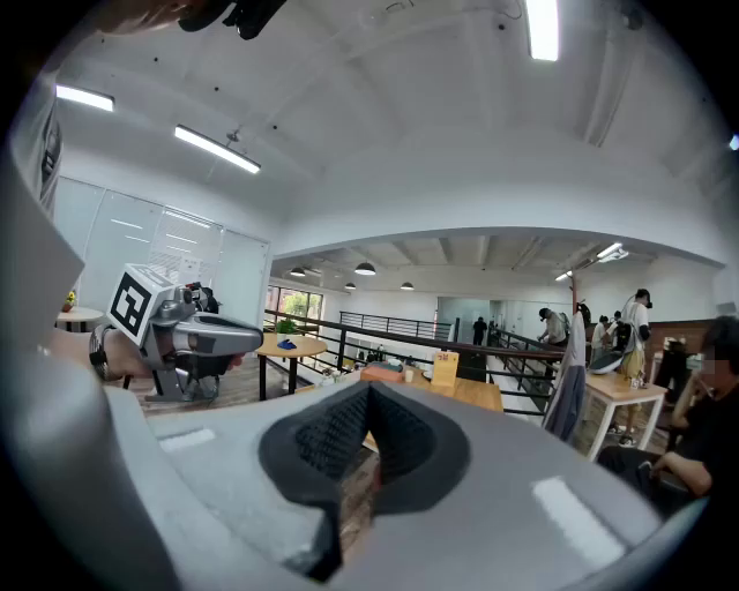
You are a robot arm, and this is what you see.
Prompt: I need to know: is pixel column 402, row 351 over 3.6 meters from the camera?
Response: yep

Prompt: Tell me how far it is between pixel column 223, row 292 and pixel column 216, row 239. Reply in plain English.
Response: Estimated: 0.95 meters.

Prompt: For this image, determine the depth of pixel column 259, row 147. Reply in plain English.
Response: Maybe 2.02 meters.

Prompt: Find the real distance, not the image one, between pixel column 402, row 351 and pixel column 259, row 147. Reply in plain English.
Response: Approximately 6.33 meters.

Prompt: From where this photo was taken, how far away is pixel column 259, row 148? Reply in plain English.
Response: The camera is 2.04 meters from pixel column 259, row 148.

